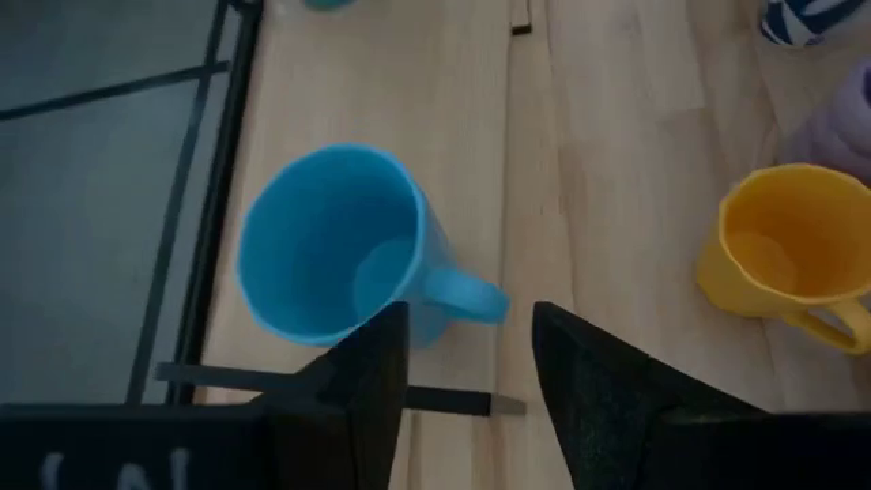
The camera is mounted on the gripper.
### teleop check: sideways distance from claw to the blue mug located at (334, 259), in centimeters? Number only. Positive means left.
6.7

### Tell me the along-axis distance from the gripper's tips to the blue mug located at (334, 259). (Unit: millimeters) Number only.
127

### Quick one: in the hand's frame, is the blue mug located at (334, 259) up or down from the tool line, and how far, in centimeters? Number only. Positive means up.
-3.2

